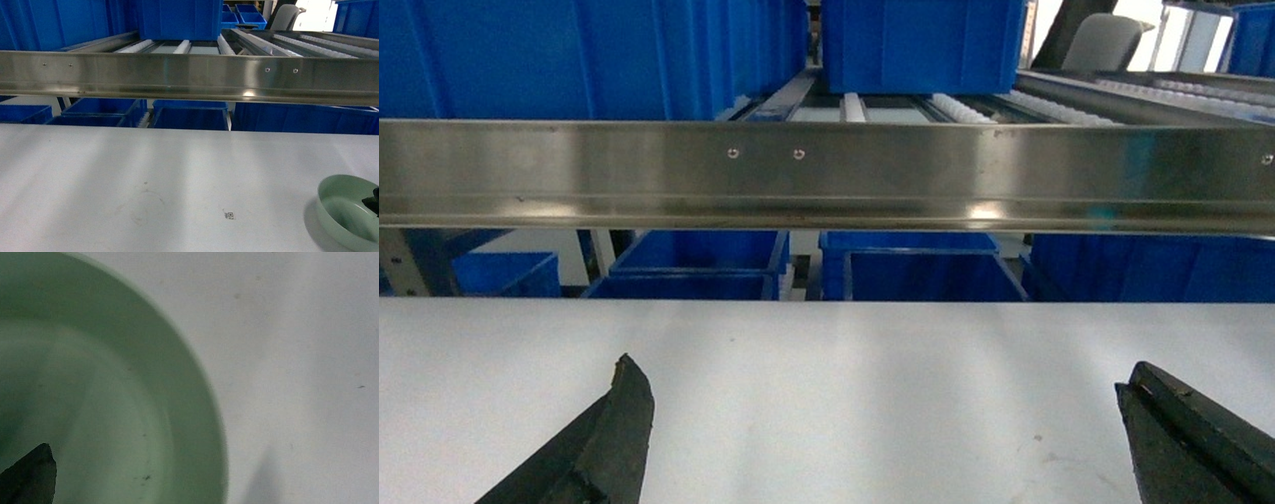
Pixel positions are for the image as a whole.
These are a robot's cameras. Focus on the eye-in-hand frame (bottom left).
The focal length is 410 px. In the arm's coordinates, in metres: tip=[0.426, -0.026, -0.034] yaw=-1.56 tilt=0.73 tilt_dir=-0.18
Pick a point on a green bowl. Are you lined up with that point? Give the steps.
Green bowl: pixel (37, 391)
Going straight down, the gripper lands at: (192, 457)
Gap right in the image ≈ -0.053 m
Gap up in the image ≈ 0.021 m
Image right, in the arm's axes = (cos(yaw), sin(yaw)) = (cos(-1.56), sin(-1.56)) = (0.011, -1.000)
Image up, in the arm's axes = (-sin(yaw), cos(yaw)) = (1.000, 0.011)
Move = gap right × image right + gap up × image up = -0.053 × (0.011, -1.000) + 0.021 × (1.000, 0.011) = (0.020, 0.053) m
Goal = tip + move = (0.426, -0.026) + (0.020, 0.053) = (0.446, 0.027) m
Length of the move = √(0.020² + 0.053²) = 0.057 m
Lined up (within 0.02 m)? 0.057 ≥ 0.02, so no
